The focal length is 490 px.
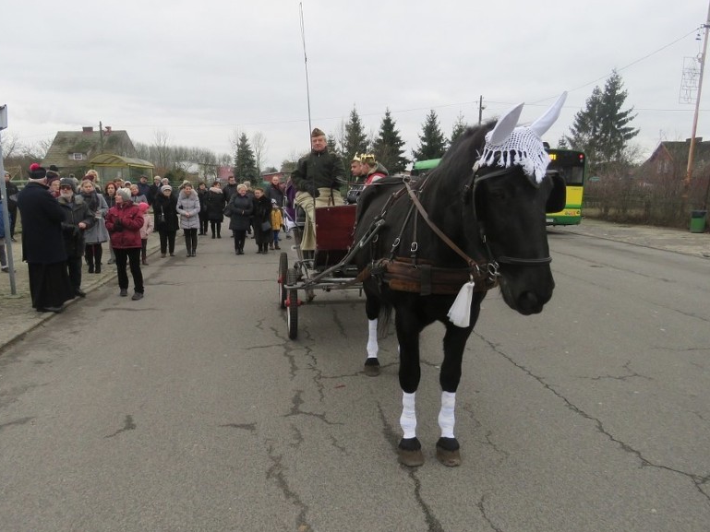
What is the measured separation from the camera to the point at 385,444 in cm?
336

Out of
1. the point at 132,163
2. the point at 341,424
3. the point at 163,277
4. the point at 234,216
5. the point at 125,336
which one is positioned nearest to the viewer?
the point at 341,424

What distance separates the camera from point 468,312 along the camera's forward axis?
2.72m

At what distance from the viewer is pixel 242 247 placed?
13.2m

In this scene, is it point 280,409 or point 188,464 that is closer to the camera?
point 188,464

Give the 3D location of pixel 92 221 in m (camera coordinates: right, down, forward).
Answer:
(-4.61, -0.78, 8.54)

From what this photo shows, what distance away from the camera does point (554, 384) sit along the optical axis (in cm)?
439

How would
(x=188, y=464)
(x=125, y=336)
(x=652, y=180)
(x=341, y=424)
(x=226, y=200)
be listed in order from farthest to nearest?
(x=652, y=180) → (x=226, y=200) → (x=125, y=336) → (x=341, y=424) → (x=188, y=464)

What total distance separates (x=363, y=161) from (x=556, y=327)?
3156mm

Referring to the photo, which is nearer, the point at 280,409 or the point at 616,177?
the point at 280,409

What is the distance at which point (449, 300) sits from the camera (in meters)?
2.99

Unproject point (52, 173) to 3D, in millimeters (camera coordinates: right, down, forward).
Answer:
(-4332, -1320, 6927)

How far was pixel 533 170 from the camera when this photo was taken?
2313 millimetres

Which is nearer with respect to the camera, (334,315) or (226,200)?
(334,315)

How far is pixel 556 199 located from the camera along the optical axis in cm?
261

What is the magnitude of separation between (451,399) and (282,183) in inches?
545

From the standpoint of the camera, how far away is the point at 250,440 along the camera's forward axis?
3390 millimetres

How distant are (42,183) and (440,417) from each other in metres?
6.07

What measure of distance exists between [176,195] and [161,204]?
1362 mm

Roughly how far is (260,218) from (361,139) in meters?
34.8

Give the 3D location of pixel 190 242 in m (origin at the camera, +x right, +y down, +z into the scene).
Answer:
(-4.26, -0.60, 12.63)

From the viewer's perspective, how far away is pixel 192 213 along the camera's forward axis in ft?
40.9

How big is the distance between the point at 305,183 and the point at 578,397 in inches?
145
